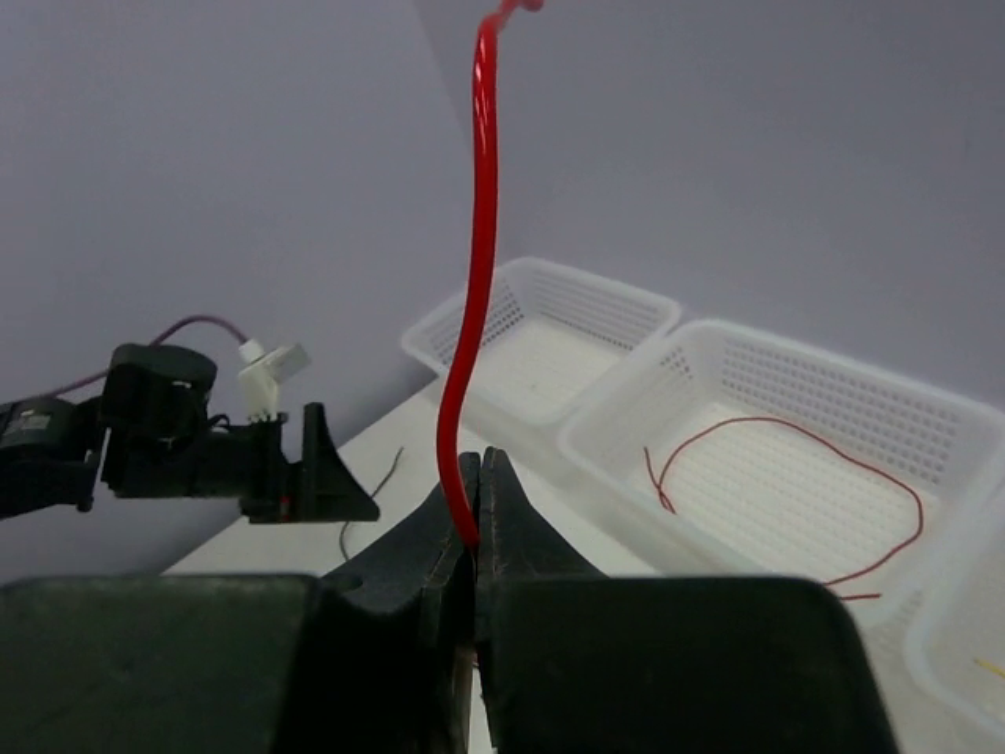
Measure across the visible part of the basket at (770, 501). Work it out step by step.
Actual size ≈ 34.5 cm
Opposite edges: (604, 386), (955, 527)
Apparent size = sqrt((955 - 604)^2 + (527 - 386)^2) = 378 px
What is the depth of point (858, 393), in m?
0.613
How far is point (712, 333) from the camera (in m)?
0.731
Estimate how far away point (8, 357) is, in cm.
69.1
